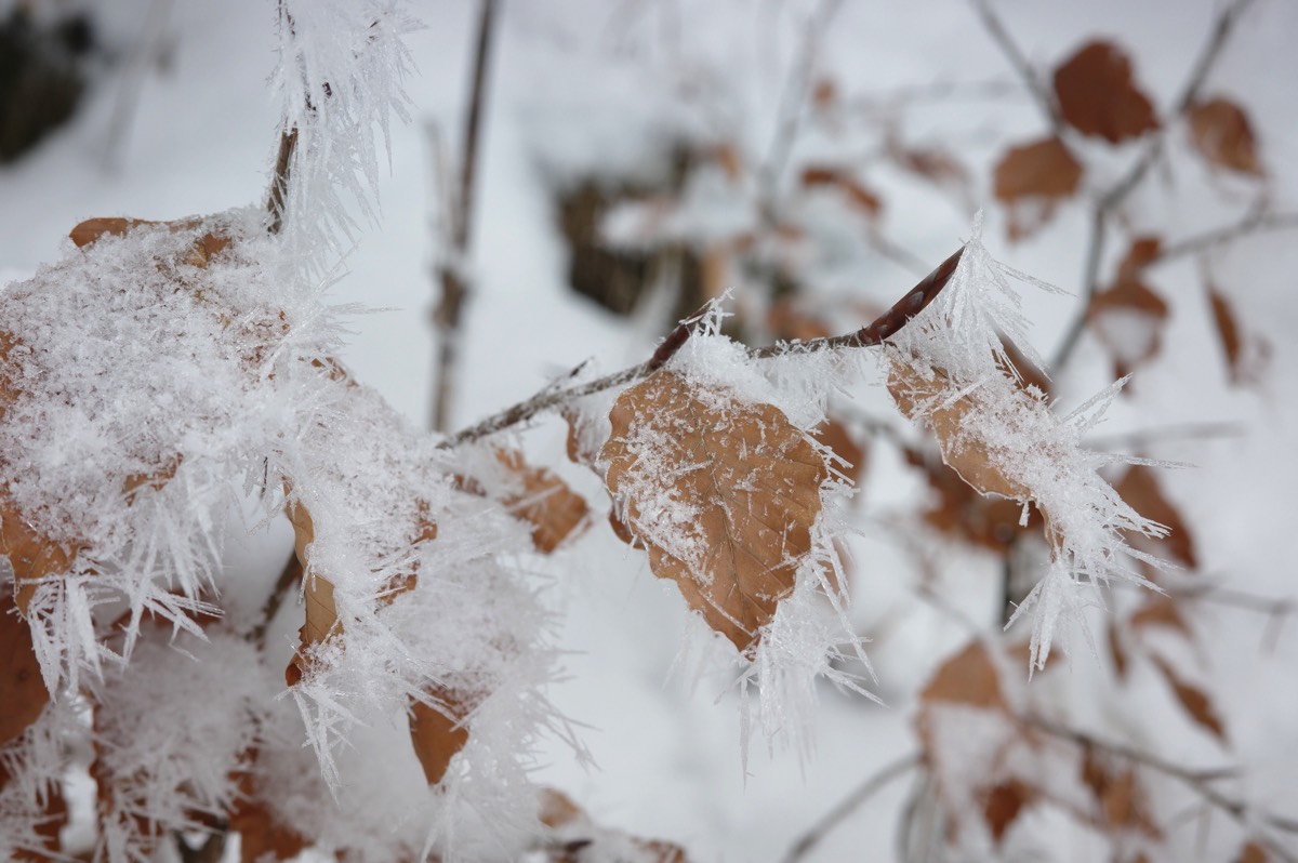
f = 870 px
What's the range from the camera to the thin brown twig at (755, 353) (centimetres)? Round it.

17

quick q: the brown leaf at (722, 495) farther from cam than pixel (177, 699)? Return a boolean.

false

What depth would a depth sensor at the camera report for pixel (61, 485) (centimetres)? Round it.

15

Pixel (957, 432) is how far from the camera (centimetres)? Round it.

15

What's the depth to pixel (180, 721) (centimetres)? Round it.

21

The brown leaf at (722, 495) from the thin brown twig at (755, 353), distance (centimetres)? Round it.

3

